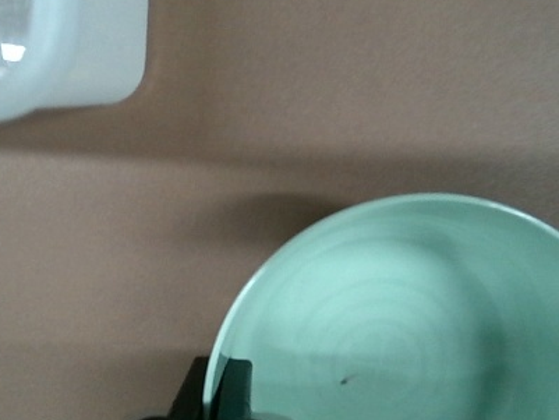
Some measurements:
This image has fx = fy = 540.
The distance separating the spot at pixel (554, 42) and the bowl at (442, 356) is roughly 0.103 m.
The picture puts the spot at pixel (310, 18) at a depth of 0.165 m.
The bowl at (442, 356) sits 0.174 m from the camera.
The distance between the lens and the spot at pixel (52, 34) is 0.068 m.
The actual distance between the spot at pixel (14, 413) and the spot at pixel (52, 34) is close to 0.153 m.
